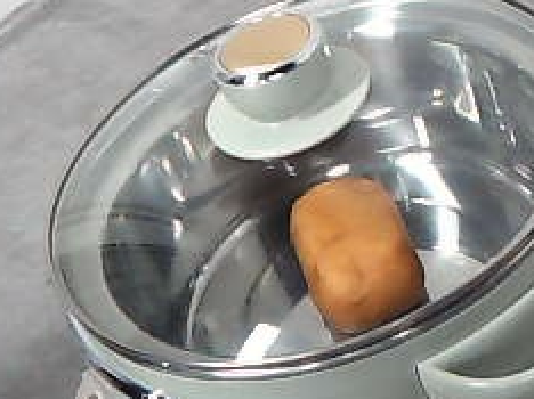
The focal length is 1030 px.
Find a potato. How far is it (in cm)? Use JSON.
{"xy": [357, 256], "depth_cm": 45.1}
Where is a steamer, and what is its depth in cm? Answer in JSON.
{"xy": [361, 372], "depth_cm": 36.4}
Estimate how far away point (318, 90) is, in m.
0.404
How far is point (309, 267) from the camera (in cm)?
46.6
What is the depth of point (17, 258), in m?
0.683
